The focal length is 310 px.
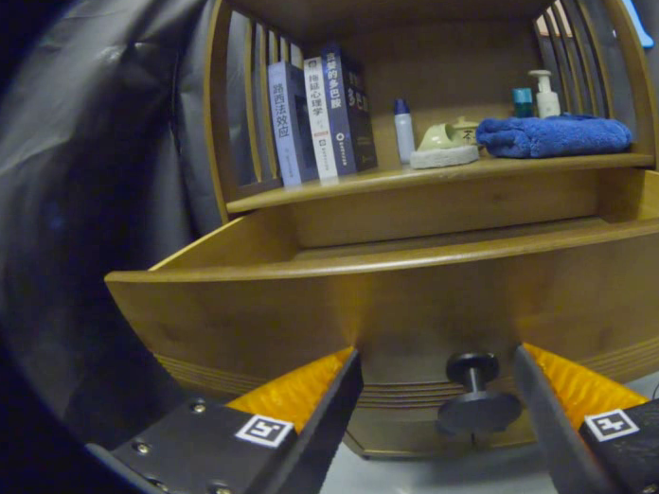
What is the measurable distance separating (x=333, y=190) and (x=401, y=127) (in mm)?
269

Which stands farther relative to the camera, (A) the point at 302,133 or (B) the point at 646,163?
(A) the point at 302,133

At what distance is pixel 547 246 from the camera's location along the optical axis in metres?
0.10

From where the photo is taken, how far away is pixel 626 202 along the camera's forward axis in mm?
253

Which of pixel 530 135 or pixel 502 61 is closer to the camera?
pixel 530 135

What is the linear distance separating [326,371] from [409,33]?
0.72 metres

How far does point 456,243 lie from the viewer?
405 mm

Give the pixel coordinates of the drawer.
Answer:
[433, 298]

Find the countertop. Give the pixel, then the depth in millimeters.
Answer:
(433,175), 293 millimeters

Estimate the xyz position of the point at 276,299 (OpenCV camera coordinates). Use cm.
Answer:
(-2.8, 2.9, 15.2)

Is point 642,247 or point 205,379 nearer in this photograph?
point 642,247

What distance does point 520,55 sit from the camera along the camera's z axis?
1.465ft

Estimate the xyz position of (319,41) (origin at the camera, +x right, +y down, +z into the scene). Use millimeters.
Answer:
(-75, -527, 567)

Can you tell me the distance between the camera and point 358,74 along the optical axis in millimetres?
535

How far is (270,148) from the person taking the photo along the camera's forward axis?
498 millimetres

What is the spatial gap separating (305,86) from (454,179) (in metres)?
0.36

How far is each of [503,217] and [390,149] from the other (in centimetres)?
31.7

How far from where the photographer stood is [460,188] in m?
0.40

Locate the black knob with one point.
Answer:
(476, 400)

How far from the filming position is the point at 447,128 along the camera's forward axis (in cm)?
34.5
